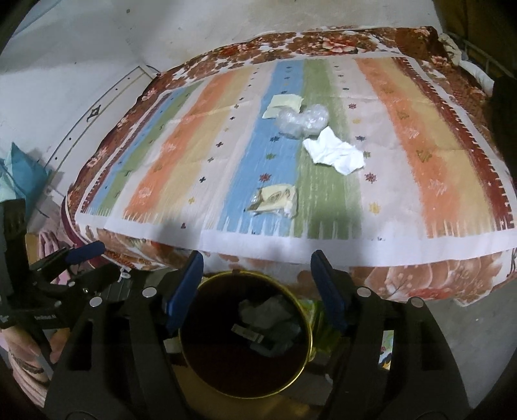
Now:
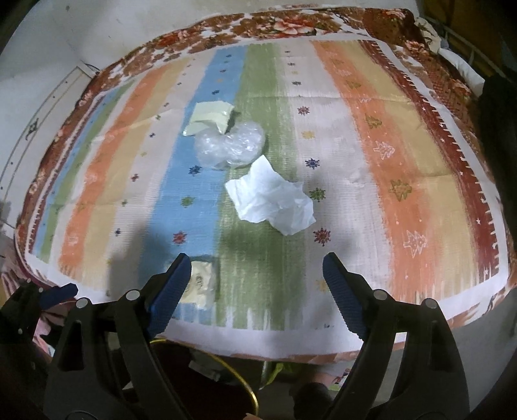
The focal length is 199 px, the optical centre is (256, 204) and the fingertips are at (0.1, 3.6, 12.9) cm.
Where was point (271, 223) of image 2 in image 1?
[336, 167]
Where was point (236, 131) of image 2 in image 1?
[311, 109]
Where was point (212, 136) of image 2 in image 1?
[293, 112]
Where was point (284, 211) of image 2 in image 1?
[344, 158]
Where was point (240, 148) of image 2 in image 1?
[315, 118]
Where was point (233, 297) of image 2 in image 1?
[309, 213]
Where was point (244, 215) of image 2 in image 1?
[317, 160]
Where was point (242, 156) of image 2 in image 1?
[315, 124]
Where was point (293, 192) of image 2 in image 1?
[350, 148]
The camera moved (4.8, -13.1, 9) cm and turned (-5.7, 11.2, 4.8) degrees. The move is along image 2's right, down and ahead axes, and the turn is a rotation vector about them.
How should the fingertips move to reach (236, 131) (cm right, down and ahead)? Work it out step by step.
Match in image 1: (311, 109)
Lens distortion: too large to triangulate
Depth by eye ≈ 25.1 cm
Right of the camera ≈ -2.6 cm
Down from the camera ≈ -9.6 cm
From the fingertips = (right, down, depth) - fingertips = (-2.6, -9.6, 25.1) - (0.1, 3.6, 12.9) = (-2.7, -13.2, 12.2) cm
Between the fingers? no
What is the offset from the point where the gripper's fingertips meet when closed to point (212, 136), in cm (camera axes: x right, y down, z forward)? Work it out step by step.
Match in image 1: (293, 112)
Lens distortion: too large to triangulate
Depth by eye ≈ 26.5 cm
Right of the camera ≈ -6.2 cm
Down from the camera ≈ -9.6 cm
From the fingertips = (right, down, depth) - fingertips = (-6.2, -9.6, 26.5) - (0.1, 3.6, 12.9) = (-6.3, -13.2, 13.6) cm
Between the fingers? no
